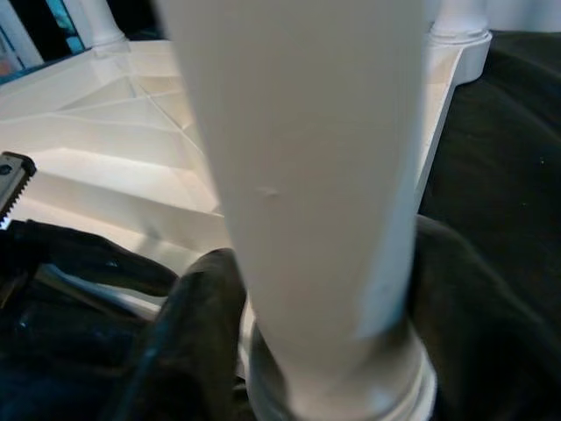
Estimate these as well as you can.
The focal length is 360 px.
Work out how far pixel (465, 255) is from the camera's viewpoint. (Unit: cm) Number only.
6.6
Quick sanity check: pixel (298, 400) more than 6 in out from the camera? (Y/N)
N
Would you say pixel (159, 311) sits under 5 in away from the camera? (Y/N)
Y
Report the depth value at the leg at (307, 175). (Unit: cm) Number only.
5.4
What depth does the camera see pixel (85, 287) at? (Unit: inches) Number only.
5.9
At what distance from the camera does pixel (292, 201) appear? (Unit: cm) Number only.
5.6
